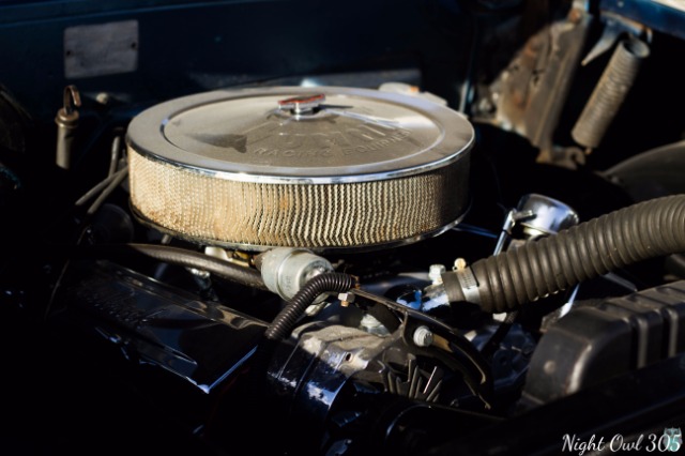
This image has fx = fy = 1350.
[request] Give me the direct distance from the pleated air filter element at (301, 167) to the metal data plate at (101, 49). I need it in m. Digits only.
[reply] 0.38
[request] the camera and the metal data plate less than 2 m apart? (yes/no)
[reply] Yes.
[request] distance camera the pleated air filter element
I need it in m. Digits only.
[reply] 1.37
